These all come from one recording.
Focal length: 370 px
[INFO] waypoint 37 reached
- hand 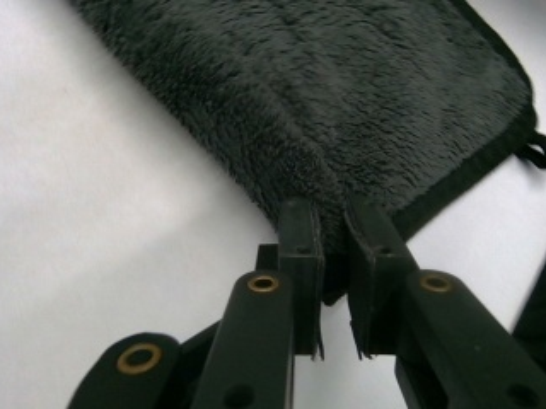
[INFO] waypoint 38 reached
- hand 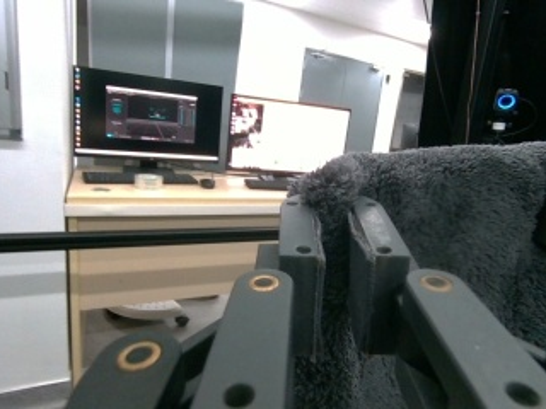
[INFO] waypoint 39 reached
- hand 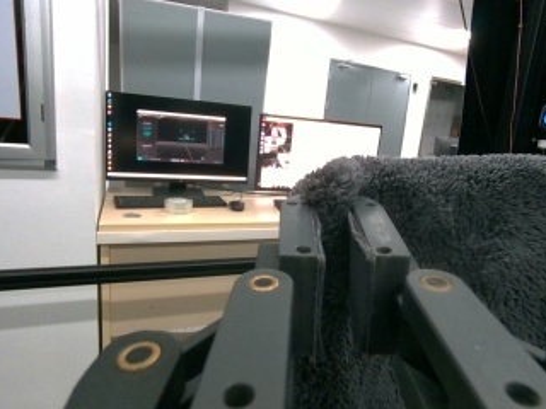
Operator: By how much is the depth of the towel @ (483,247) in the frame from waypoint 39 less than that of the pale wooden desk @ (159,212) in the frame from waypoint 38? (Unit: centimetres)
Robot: 116.6 centimeters
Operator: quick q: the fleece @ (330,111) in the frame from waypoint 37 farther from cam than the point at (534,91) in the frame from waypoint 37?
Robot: nope
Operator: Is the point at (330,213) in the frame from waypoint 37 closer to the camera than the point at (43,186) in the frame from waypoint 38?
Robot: yep
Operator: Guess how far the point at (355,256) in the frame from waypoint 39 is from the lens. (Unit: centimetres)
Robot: 8.6 centimeters
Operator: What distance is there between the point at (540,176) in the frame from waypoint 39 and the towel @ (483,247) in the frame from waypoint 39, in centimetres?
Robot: 3.3 centimeters
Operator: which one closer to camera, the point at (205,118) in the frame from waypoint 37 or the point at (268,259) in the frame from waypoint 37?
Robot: the point at (268,259) in the frame from waypoint 37
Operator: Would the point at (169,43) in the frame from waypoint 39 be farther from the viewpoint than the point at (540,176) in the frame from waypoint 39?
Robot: yep
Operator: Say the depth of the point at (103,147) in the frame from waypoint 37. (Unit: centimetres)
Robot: 12.6 centimeters
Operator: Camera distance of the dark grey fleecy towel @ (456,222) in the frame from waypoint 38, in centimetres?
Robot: 14.4 centimeters
